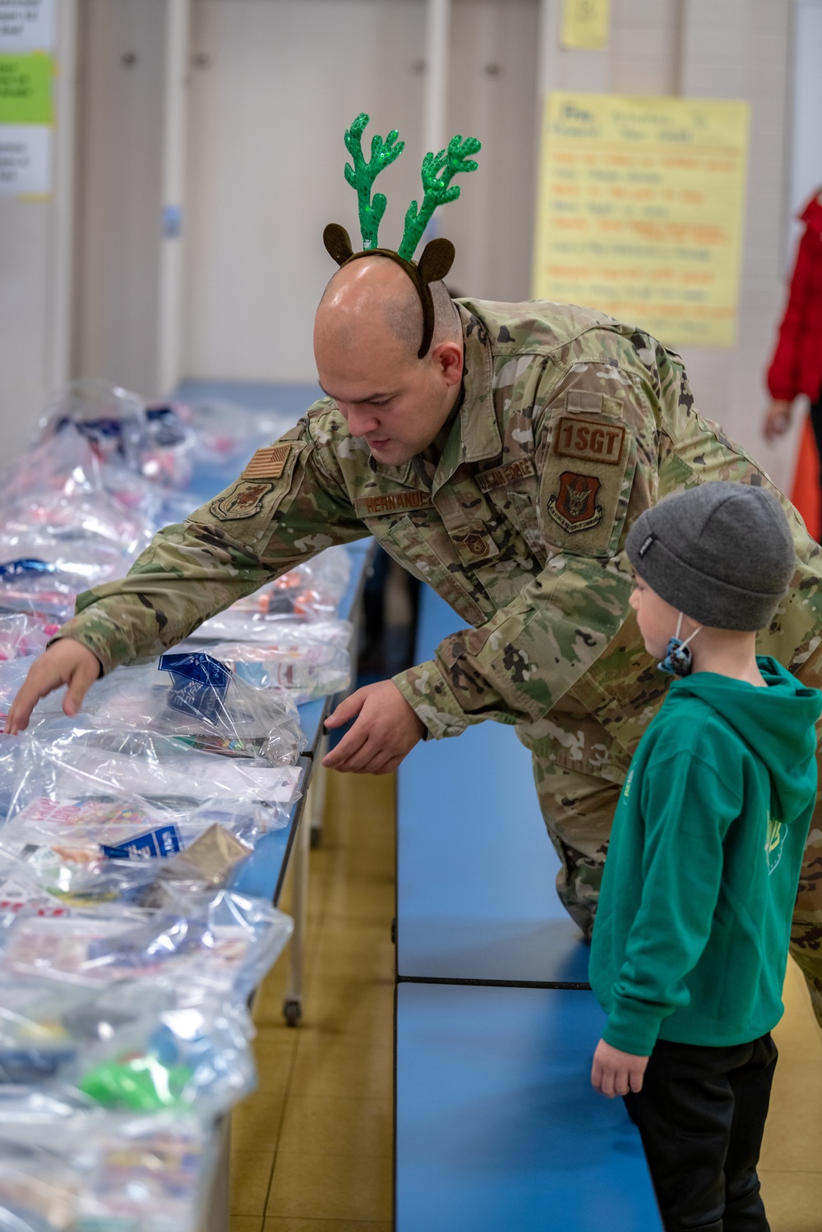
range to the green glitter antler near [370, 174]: 242.3 centimeters
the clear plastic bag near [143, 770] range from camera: 234.1 centimeters
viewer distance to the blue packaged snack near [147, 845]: 213.6 centimeters
